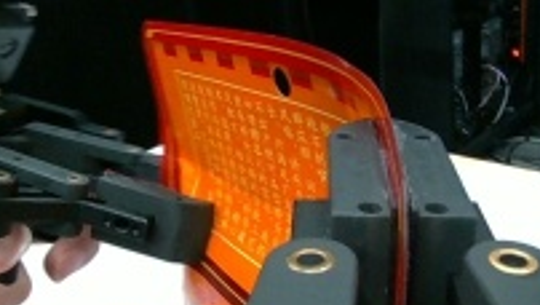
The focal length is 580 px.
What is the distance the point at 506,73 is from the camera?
79.50 inches

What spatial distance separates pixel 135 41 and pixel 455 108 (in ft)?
3.503

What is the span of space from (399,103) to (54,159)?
1556mm

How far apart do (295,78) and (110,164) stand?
5.02 inches

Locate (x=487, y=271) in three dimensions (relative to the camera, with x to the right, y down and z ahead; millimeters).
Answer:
(26, 14, 67)

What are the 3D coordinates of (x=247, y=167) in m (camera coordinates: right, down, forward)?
(-0.007, 0.005, 0.185)

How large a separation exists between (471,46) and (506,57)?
0.185 metres

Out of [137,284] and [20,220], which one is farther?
[137,284]

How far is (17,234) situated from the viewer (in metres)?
0.206

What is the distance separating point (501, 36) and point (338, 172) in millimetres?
2184

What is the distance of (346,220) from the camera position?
78 millimetres

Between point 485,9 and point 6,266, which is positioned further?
point 485,9

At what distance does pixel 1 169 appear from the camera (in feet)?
0.638

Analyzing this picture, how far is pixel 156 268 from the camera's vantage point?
0.503 m

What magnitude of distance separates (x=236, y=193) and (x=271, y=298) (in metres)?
0.129

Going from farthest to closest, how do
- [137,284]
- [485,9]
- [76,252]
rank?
[485,9]
[137,284]
[76,252]

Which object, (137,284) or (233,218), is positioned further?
(137,284)

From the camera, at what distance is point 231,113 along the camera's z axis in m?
0.183

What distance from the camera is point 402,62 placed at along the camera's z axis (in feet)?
5.503

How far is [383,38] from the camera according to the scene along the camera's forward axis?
1608 mm

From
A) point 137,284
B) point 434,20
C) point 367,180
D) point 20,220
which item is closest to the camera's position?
point 367,180

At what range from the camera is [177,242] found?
0.198m

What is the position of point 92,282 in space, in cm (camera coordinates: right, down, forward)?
(-14.7, 10.9, 50.5)
